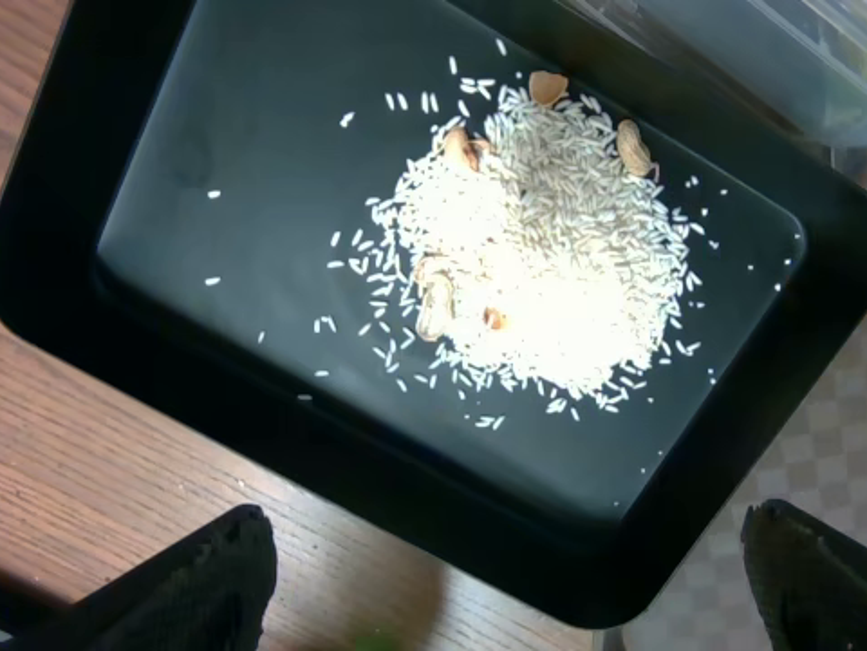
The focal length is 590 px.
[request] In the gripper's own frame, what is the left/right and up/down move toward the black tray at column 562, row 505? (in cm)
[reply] 2.6 cm to the right, 11.0 cm down.
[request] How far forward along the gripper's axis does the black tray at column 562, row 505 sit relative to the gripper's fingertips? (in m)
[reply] 0.125 m.
